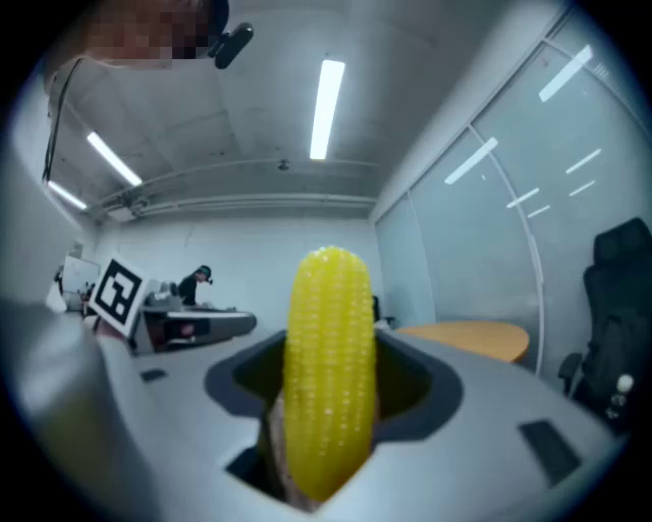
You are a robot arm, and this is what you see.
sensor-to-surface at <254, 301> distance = 2.42 m
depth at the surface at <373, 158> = 2.51 m
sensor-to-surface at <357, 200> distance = 2.56 m
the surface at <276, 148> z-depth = 2.30 m
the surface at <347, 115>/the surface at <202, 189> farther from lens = the surface at <202, 189>
